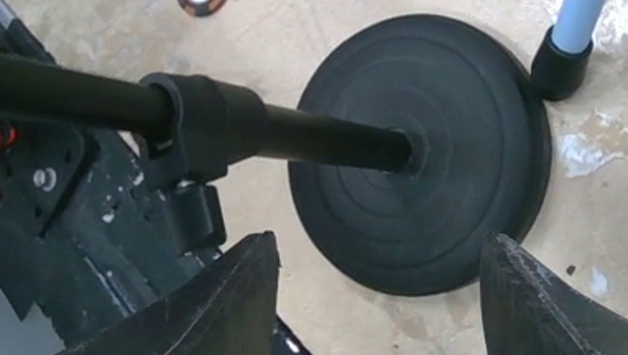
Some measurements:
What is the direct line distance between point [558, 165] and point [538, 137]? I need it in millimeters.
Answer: Estimated: 13 mm.
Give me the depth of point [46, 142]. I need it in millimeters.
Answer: Roughly 431 mm from the viewpoint.
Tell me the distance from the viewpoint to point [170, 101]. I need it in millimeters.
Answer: About 177 mm from the camera.
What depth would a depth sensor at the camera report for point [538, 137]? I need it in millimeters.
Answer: That's 260 mm.
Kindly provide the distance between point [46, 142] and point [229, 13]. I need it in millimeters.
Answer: 143 mm or so.
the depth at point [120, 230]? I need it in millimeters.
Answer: It's about 398 mm away.
